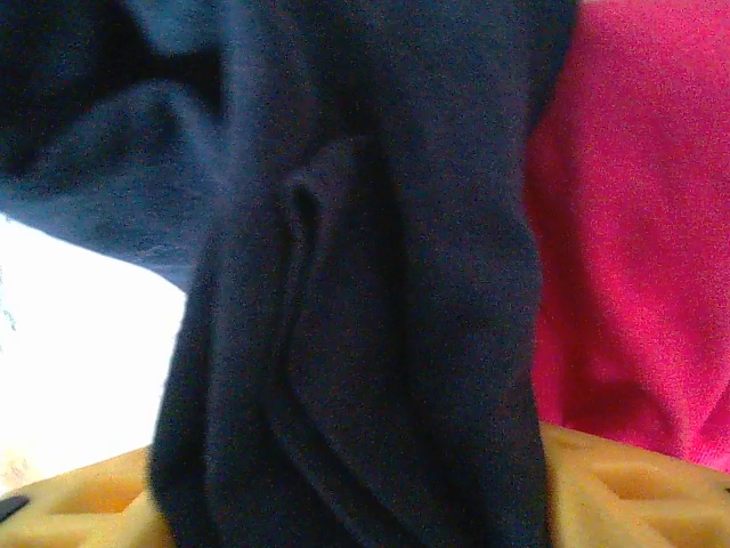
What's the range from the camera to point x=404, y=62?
7.5 cm.

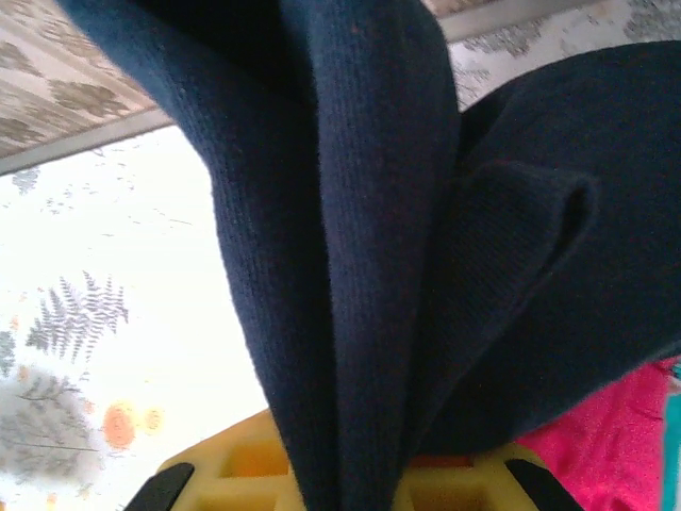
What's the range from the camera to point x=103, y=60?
35.0 cm.

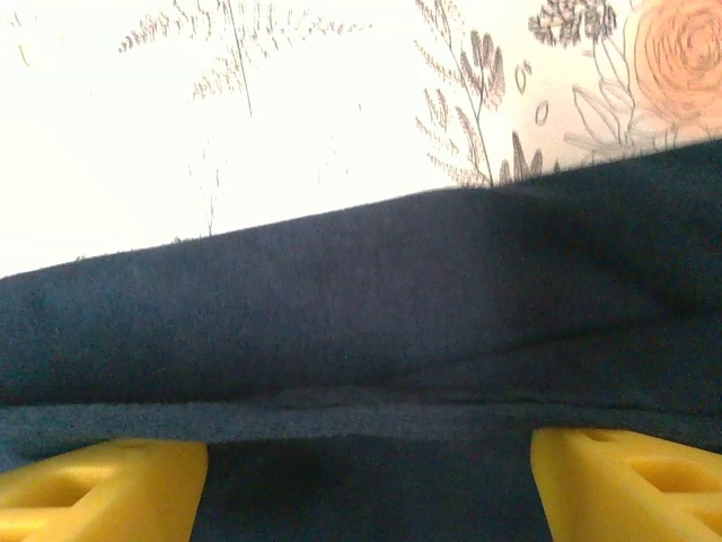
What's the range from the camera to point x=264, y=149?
10.8 cm.

